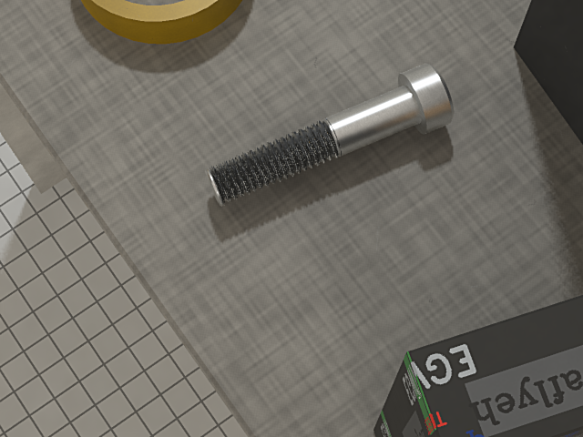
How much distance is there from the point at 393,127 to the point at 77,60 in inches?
6.36

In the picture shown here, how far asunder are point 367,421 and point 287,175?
0.389 ft

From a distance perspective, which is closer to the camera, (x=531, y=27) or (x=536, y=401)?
(x=536, y=401)

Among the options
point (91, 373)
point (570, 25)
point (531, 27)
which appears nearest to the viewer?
point (570, 25)

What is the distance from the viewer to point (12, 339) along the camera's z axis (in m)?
1.454

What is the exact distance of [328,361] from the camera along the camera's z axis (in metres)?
0.523

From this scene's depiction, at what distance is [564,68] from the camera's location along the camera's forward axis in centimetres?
53.0

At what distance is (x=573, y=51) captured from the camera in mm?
513

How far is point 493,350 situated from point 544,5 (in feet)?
0.738

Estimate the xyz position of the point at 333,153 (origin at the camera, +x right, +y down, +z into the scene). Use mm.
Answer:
(20, -30, 536)

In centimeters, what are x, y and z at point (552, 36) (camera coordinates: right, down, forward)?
(11.9, -8.3, 52.5)

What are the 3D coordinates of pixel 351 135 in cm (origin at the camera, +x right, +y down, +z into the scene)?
(2.8, -3.9, 53.2)

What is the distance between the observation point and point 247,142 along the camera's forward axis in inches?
21.92

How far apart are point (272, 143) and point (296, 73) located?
48mm

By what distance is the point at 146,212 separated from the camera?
0.546 meters

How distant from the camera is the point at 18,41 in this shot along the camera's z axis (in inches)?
22.63

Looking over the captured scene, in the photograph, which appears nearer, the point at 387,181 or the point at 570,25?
the point at 570,25

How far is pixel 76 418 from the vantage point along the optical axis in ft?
4.665

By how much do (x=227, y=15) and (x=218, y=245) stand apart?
0.391 ft

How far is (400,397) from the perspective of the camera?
0.390 meters

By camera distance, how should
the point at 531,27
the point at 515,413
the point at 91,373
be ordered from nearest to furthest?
the point at 515,413, the point at 531,27, the point at 91,373

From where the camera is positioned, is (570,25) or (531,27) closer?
(570,25)
